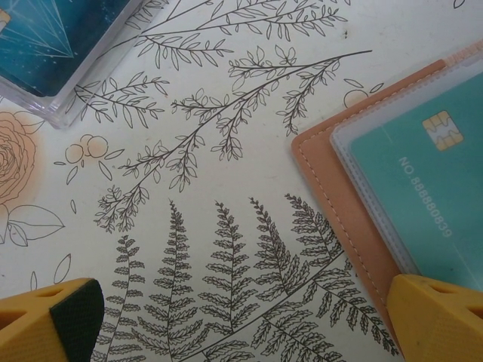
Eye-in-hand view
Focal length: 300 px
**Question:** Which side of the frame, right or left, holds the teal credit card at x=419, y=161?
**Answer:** Right.

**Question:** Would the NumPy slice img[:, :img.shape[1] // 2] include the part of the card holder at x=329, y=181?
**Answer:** No.

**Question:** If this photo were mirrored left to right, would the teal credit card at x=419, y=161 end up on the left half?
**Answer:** Yes.

